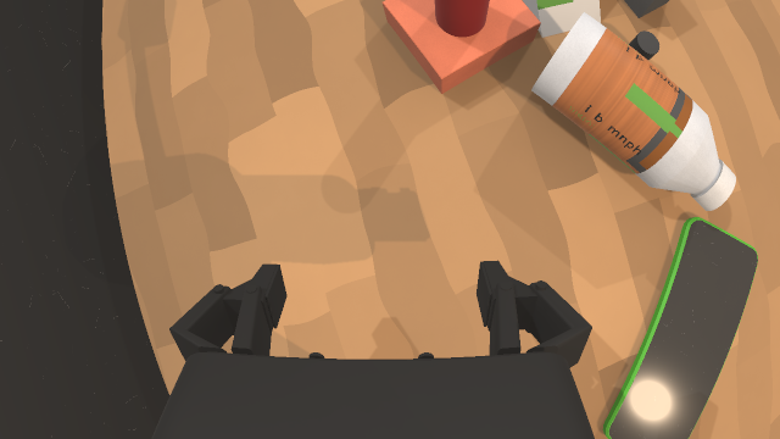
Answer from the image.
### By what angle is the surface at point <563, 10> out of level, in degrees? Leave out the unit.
48

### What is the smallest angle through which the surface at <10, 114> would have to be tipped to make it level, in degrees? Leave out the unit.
90

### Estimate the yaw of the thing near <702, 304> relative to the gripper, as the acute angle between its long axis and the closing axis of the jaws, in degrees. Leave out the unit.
67

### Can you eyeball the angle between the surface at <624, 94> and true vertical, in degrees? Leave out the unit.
65

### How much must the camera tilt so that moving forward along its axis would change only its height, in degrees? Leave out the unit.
8

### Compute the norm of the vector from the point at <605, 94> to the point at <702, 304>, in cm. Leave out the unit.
15

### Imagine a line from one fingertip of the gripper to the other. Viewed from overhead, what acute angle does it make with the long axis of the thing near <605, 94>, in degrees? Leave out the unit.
39

